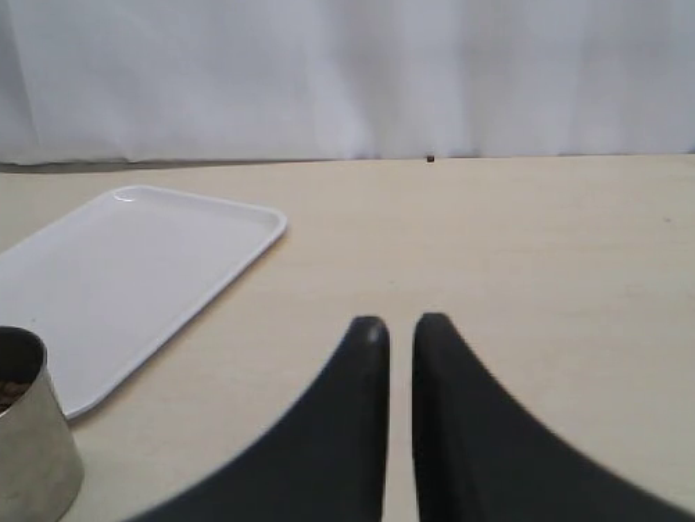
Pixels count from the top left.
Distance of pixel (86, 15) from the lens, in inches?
approx. 25.4 inches
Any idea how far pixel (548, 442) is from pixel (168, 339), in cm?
approx. 42.0 centimetres
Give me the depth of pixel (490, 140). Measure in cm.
approx. 68.4 centimetres
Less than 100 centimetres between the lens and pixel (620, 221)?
yes
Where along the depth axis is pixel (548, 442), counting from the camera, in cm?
approx. 7.7 centimetres
